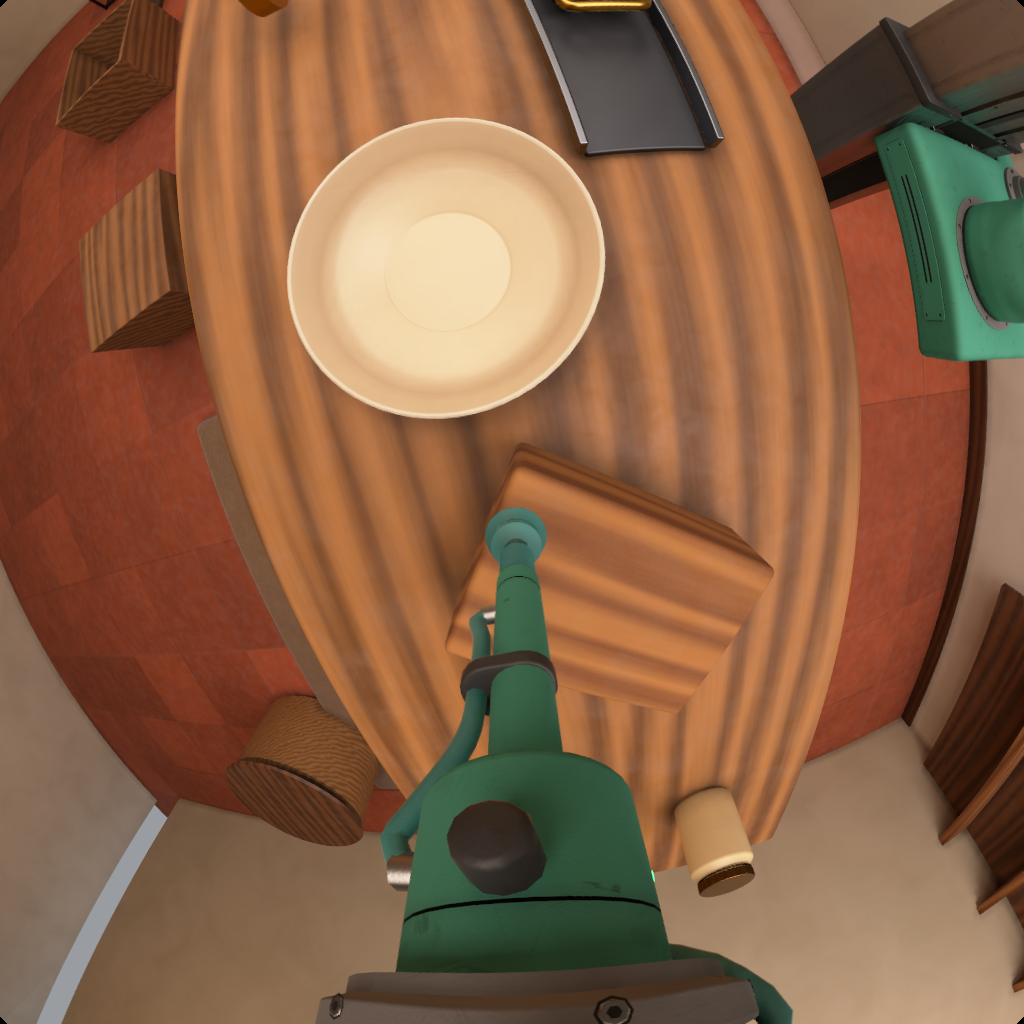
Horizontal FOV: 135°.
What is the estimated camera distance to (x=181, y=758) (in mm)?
2030

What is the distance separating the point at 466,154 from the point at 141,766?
4.326m

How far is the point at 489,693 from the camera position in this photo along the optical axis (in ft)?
0.382

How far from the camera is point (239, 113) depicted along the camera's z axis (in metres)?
0.239

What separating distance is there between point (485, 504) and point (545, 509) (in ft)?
0.346

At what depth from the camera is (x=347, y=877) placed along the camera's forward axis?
176.6 centimetres

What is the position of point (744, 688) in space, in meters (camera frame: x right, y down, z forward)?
(0.283, 0.215, 0.446)

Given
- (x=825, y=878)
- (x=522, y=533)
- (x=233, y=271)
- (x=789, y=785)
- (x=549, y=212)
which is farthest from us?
(x=825, y=878)

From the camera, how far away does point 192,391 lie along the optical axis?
1214mm

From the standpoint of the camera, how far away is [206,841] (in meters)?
1.928

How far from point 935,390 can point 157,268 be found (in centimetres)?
267.6

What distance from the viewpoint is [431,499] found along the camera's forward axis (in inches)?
14.75

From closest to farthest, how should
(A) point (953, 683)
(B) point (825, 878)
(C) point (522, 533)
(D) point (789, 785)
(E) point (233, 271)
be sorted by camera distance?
1. (C) point (522, 533)
2. (E) point (233, 271)
3. (D) point (789, 785)
4. (B) point (825, 878)
5. (A) point (953, 683)

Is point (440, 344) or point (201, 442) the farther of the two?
point (201, 442)

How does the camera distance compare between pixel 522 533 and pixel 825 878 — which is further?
pixel 825 878

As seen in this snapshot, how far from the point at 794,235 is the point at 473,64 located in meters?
0.325

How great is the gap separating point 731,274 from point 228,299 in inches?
17.80

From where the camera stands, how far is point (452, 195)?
275mm

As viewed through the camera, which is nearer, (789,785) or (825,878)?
(789,785)

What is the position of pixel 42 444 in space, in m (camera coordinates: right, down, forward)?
(-2.459, -0.353, 1.284)

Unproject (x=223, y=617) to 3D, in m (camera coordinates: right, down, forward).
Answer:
(-1.239, 0.453, 1.541)

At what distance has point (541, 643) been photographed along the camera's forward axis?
0.127 metres

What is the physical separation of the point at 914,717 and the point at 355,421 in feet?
10.399
